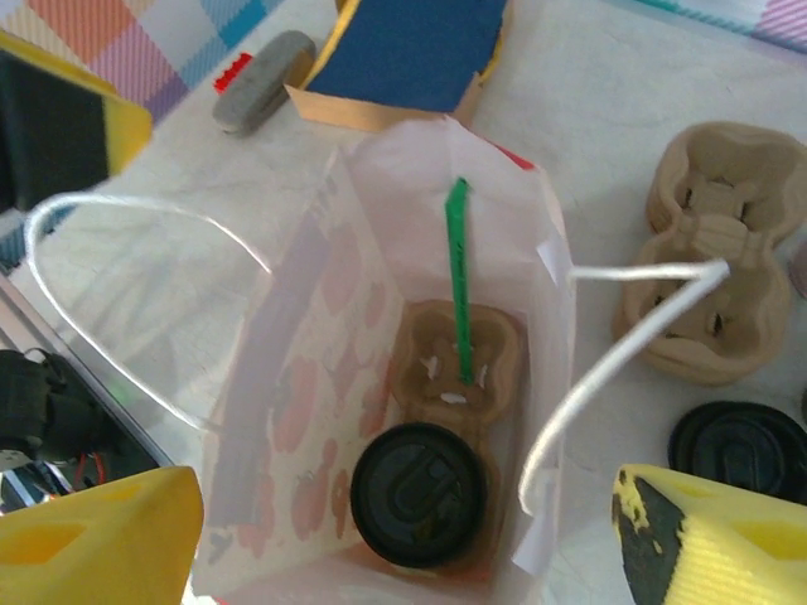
| the cardboard carrier near (435, 359) lateral side relative to the gripper | right |
| the takeout coffee near (419, 494) left or right of hand | right |
| remaining fingertip advance to the green stick near (460, 284) (millimeters) | 251 |
| distance, fingertips to the open paper bag near (315, 328) (millimeters) | 203 |
| the loose black lid near (744, 441) side-to-side offset from the fingertips (millimeters; positive means left) | -256 |
| hand lateral shift for the green stick near (460, 284) (millimeters; count left as positive) | -42 |
